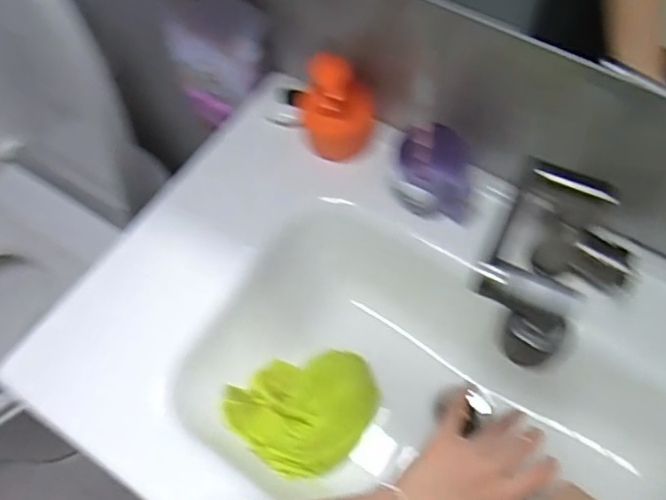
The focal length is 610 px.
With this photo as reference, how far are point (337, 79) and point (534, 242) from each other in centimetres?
26.8

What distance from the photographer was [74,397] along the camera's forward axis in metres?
0.64

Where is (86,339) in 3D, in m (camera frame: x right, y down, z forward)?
(-0.261, 0.095, 0.658)

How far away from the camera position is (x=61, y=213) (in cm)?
121.8

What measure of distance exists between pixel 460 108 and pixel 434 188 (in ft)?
0.31

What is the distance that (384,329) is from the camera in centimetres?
76.5

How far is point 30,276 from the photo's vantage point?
1213 millimetres

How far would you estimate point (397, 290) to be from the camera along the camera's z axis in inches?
29.99

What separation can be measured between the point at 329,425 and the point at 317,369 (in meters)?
0.07

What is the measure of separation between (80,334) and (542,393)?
51.6 centimetres

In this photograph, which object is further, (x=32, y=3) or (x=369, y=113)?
(x=32, y=3)

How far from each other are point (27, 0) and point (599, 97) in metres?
0.73

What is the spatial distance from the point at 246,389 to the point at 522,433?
1.002ft

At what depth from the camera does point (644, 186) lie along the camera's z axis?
631mm

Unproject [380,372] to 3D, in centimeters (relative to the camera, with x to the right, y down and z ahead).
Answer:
(5.9, 15.2, 76.8)

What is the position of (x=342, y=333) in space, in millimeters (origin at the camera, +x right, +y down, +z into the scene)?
(12, 103, 764)

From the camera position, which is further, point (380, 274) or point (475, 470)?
point (380, 274)

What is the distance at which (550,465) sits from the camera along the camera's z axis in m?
0.51

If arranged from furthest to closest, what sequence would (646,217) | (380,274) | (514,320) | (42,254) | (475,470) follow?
(42,254)
(380,274)
(646,217)
(475,470)
(514,320)

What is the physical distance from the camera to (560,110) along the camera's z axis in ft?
2.11

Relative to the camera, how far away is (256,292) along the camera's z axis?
2.272 ft

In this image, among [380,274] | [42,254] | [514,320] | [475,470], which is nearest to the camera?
[514,320]
